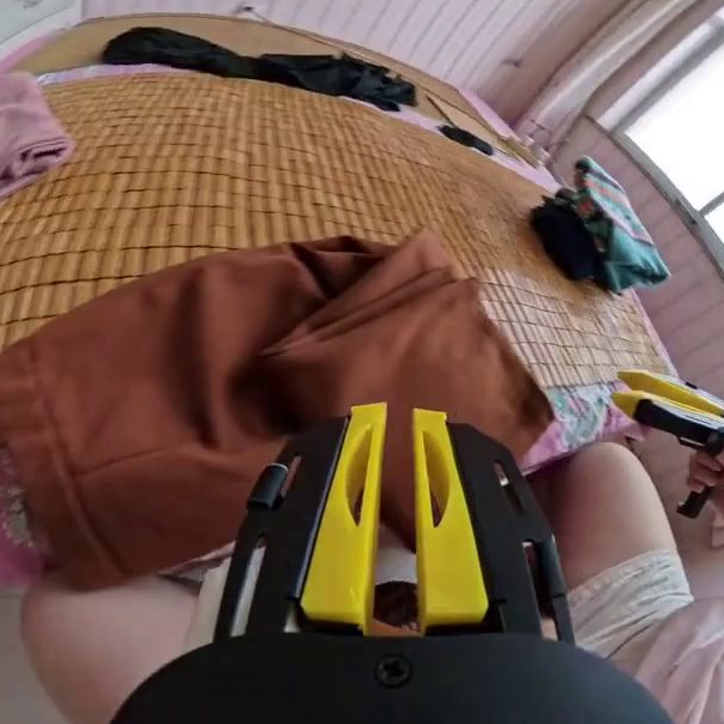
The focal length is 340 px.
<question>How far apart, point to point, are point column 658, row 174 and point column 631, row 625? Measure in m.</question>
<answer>Around 2.53 meters</answer>
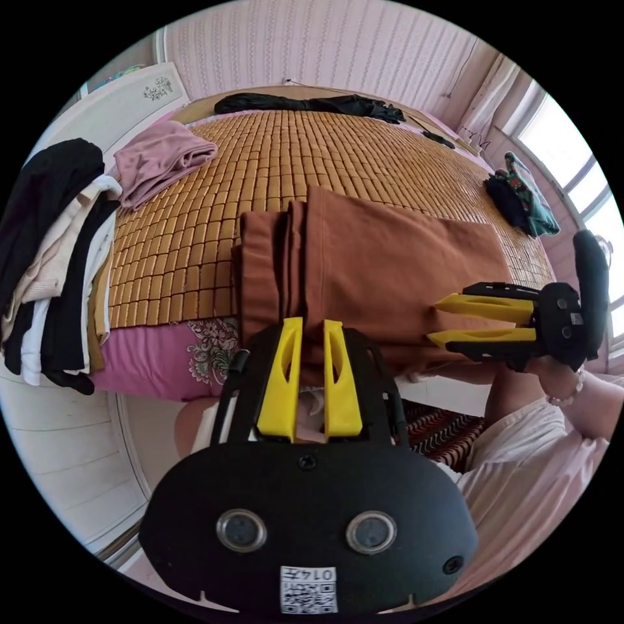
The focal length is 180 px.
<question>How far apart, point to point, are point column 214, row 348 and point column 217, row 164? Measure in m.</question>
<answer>Around 0.49 meters</answer>
